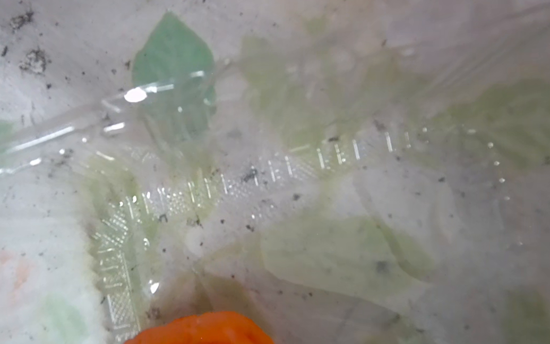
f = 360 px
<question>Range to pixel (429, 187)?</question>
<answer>5.2 inches</answer>
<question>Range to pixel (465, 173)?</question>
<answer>5.3 inches</answer>
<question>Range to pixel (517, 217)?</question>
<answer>5.4 inches</answer>
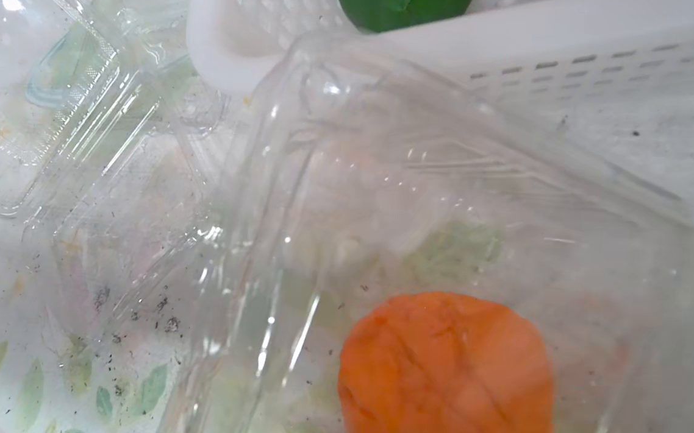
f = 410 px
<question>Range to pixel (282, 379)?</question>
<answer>8.4 inches</answer>
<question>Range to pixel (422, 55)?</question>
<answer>5.0 inches</answer>
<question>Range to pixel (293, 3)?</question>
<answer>8.3 inches</answer>
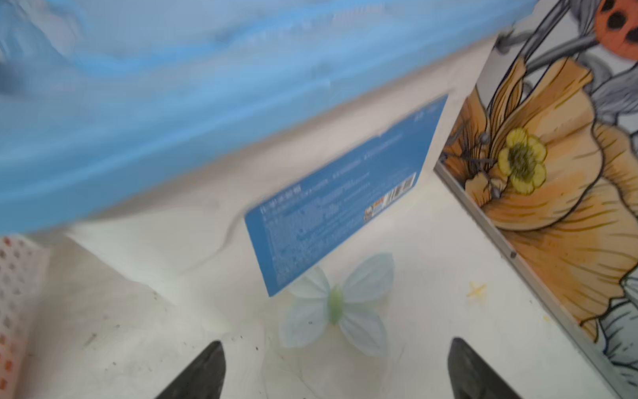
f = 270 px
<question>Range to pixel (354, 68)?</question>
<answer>4.1 inches</answer>
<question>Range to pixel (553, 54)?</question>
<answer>8.8 inches</answer>
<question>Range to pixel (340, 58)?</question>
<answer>3.9 inches</answer>
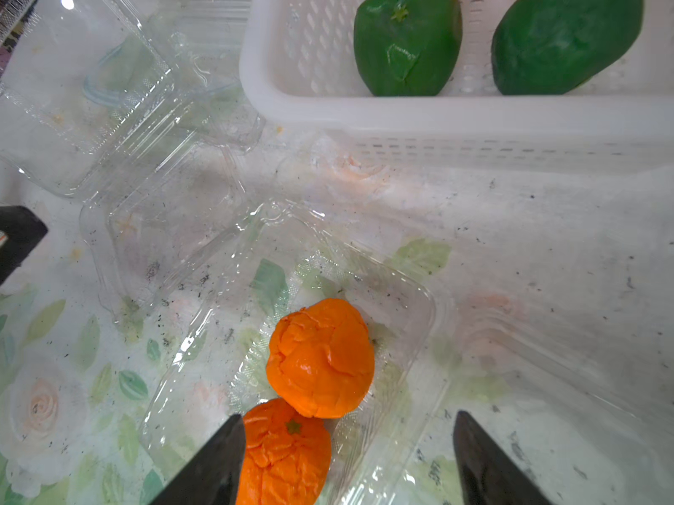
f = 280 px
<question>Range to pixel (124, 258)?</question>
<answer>10.9 inches</answer>
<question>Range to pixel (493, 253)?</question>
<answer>7.5 inches</answer>
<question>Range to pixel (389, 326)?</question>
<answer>7.8 inches</answer>
